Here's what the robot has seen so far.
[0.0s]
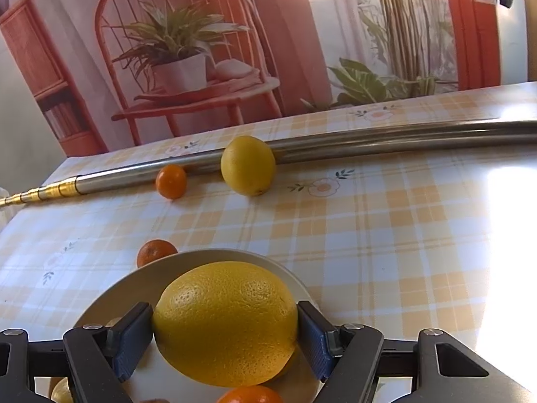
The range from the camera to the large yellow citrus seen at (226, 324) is 114 mm.
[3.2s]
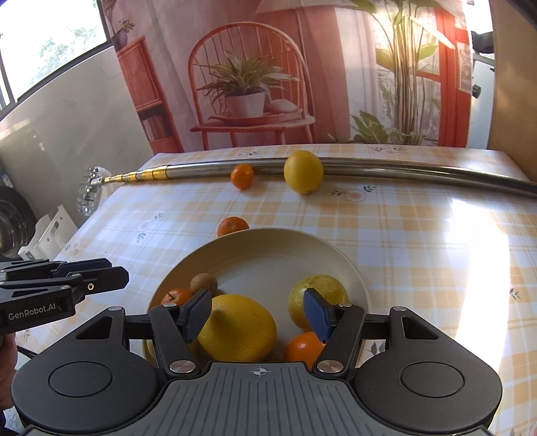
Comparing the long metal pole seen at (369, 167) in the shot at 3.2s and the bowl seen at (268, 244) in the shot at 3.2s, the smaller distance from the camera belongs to the bowl.
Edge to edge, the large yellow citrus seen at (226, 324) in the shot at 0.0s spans 50 mm.
